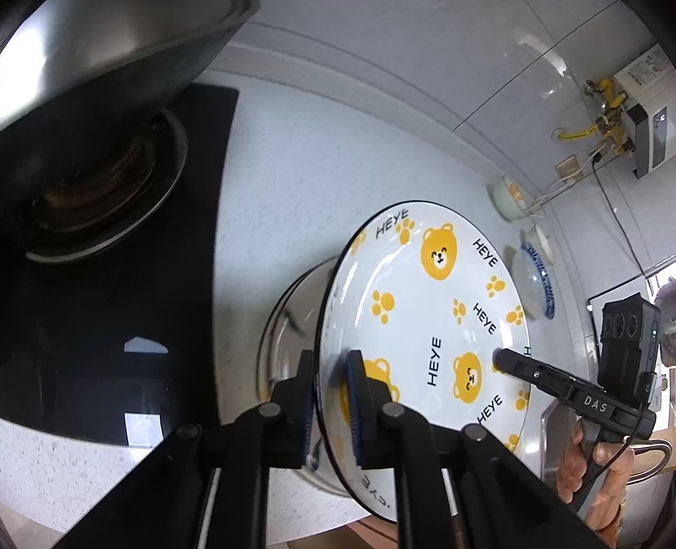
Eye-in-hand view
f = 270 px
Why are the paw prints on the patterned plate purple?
They aren't purple; the paw prints on the plate are yellow-orange.
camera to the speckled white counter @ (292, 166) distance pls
27.4 centimetres
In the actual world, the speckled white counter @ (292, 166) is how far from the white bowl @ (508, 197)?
50.5 centimetres
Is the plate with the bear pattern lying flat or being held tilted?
It is being held tilted by the grippers.
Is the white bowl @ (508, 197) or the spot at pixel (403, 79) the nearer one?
the spot at pixel (403, 79)
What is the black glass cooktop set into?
It is set into the pale speckled countertop.
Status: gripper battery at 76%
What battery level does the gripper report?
76%
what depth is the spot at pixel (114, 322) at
13.3 centimetres
